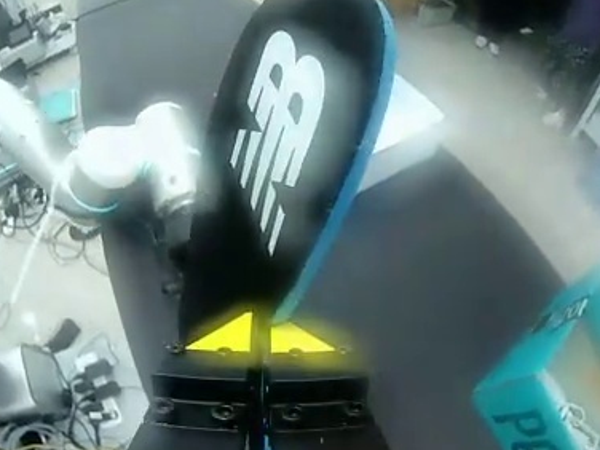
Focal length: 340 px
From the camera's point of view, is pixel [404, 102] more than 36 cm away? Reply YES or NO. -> YES
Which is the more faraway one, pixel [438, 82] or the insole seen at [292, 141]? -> pixel [438, 82]
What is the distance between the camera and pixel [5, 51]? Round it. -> ~180 cm
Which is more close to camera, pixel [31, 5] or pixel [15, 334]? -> pixel [15, 334]
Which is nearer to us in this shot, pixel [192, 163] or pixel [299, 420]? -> pixel [299, 420]
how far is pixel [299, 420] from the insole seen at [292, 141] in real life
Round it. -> ~8 cm
